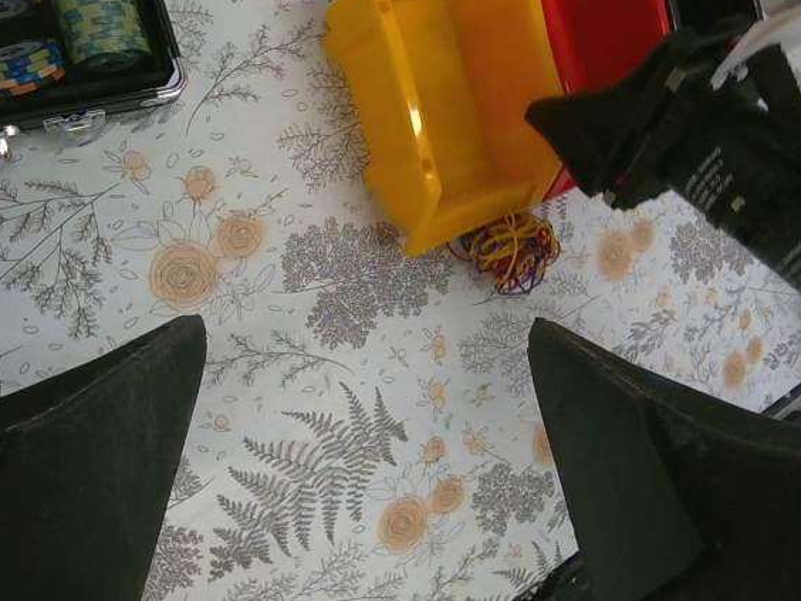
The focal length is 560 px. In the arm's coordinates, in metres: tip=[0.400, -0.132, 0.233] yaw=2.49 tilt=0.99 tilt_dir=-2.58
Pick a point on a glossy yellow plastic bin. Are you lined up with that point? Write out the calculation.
Glossy yellow plastic bin: at (438, 36)
Where the gripper would land, going straight down: (206, 302)
Gap right in the image: about 0.159 m
Gap up in the image: about 0.190 m
Image right, in the arm's axes = (cos(yaw), sin(yaw)) = (cos(2.49), sin(2.49)) = (-0.795, 0.606)
Image up, in the arm's axes = (-sin(yaw), cos(yaw)) = (-0.606, -0.795)
Move = gap right * image right + gap up * image up = 0.159 * (-0.795, 0.606) + 0.190 * (-0.606, -0.795) = (-0.242, -0.055) m
Goal = tip + move = (0.400, -0.132) + (-0.242, -0.055) = (0.158, -0.187) m
Length of the move = sqrt((-0.242)^2 + (-0.055)^2) = 0.248 m
Lined up (within 0.02 m)? 0.248 >= 0.02, so no
